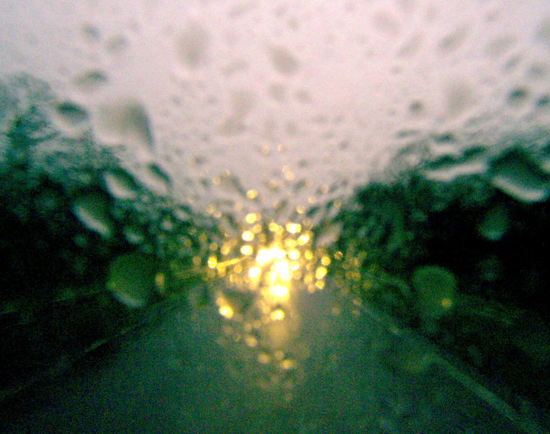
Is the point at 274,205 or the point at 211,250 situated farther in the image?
the point at 211,250

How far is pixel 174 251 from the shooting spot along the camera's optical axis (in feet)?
159

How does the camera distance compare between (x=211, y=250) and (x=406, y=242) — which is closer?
(x=406, y=242)

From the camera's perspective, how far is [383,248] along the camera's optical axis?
30.6 metres

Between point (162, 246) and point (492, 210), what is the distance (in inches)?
1466

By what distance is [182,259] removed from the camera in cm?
5034

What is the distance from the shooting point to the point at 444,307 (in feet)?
32.7

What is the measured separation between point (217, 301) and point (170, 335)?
460 centimetres

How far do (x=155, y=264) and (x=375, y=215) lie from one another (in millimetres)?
24111

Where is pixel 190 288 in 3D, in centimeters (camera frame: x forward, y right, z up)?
(1547, -342, -294)

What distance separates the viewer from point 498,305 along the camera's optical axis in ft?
36.0

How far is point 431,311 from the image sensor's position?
9135 mm

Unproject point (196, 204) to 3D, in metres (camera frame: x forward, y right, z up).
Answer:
(52.21, -10.51, 1.39)

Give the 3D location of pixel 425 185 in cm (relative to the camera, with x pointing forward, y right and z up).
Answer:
(2686, 1045, 209)

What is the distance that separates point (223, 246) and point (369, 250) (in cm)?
4357

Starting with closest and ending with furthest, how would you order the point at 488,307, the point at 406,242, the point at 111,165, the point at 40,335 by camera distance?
1. the point at 40,335
2. the point at 488,307
3. the point at 406,242
4. the point at 111,165

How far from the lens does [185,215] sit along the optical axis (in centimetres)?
4825

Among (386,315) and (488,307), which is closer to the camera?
(386,315)

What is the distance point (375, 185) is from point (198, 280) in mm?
20574

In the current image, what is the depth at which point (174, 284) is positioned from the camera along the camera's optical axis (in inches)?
522

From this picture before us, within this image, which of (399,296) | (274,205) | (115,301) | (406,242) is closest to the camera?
(274,205)

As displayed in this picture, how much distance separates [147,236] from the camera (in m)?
44.0

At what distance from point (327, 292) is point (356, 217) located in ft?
111
